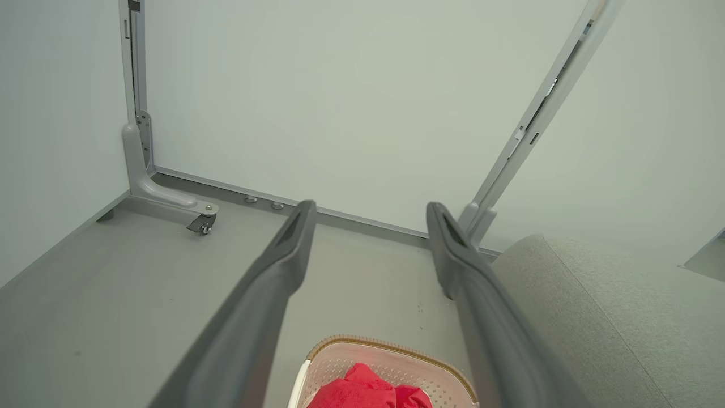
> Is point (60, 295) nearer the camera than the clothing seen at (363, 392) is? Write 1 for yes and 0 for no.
0
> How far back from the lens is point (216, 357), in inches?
2.1 inches
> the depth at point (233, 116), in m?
0.708 meters
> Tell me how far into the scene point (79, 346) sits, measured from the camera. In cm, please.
44.9 centimeters
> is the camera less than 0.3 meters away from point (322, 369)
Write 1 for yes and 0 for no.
0
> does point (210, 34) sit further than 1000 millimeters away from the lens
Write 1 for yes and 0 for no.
0
